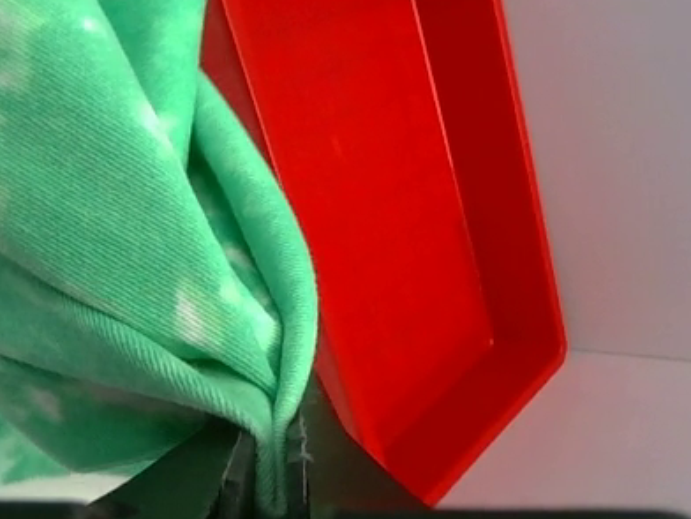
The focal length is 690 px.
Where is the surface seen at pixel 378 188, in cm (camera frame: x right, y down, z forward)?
(2.7, -6.0, 60.1)

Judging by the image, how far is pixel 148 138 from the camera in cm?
12.7

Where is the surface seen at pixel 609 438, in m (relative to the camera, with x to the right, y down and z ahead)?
(0.218, 0.148, 0.571)

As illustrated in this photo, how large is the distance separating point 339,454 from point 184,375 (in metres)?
0.032

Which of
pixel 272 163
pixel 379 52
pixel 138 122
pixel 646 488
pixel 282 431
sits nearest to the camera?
pixel 282 431

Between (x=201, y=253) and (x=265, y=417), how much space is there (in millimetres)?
31

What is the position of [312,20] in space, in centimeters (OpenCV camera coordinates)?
(-2.6, -18.4, 54.7)

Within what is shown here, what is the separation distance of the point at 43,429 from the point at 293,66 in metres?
0.445

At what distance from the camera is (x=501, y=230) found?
67.2 cm

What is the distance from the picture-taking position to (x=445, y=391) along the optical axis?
2.177 ft

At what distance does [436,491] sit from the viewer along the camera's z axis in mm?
542

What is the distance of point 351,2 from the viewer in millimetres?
579

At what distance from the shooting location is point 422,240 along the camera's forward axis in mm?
644

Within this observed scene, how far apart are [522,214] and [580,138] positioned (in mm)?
83

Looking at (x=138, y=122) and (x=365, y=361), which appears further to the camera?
(x=365, y=361)

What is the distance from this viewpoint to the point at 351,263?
57.7 cm

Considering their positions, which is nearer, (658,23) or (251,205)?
(251,205)

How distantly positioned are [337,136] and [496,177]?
17.0 cm

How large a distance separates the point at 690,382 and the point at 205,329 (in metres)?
0.594

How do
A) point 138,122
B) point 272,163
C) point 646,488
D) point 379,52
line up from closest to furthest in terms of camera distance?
1. point 138,122
2. point 272,163
3. point 646,488
4. point 379,52

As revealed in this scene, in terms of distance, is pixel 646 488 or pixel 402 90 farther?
pixel 402 90

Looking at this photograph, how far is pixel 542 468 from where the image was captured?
561 millimetres

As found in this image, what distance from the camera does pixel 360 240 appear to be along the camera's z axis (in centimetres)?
58.6
